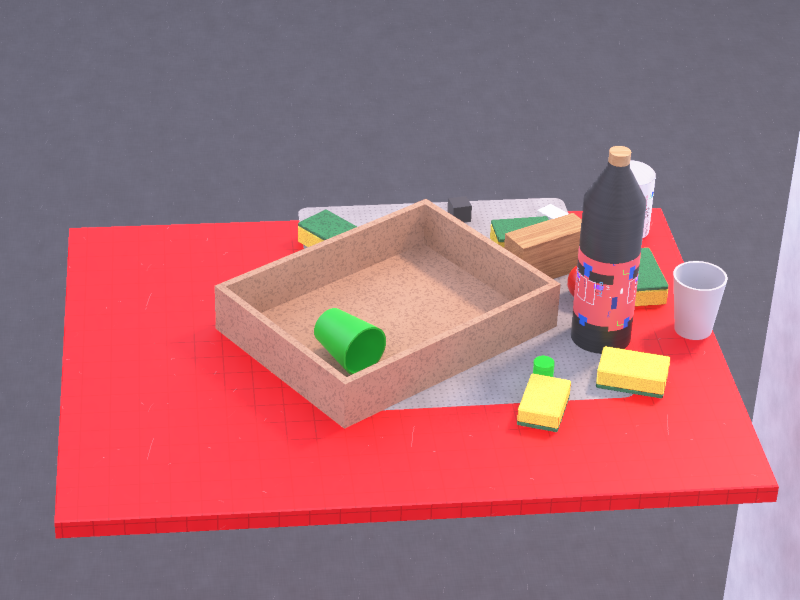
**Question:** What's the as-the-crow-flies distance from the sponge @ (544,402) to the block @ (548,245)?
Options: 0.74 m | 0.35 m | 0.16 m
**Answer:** 0.35 m

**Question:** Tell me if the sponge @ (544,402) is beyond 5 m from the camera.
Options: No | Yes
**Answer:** No

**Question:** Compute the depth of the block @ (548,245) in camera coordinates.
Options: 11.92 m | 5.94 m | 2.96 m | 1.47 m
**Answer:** 2.96 m

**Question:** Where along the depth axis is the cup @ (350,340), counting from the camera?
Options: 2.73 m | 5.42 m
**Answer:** 2.73 m

